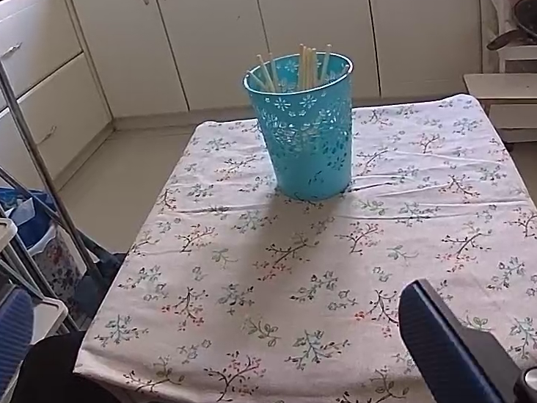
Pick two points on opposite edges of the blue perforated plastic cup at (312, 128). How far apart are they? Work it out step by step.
True span ≈ 11.1 cm
Edge pixels: (264, 139), (352, 120)
Span in pixels = √((352 − 264)² + (139 − 120)²) = 90 px
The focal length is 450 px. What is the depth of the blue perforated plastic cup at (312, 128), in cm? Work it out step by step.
Depth = focal length × true span / span in pixels = 450 × 11.1 / 90 = 55.5 cm
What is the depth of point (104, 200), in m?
1.560
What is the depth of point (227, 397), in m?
0.367
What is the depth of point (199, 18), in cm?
157.1
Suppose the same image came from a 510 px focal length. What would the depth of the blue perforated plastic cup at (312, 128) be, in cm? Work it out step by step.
Depth = focal length × true span / span in pixels = 510 × 11.1 / 90 = 62.9 cm
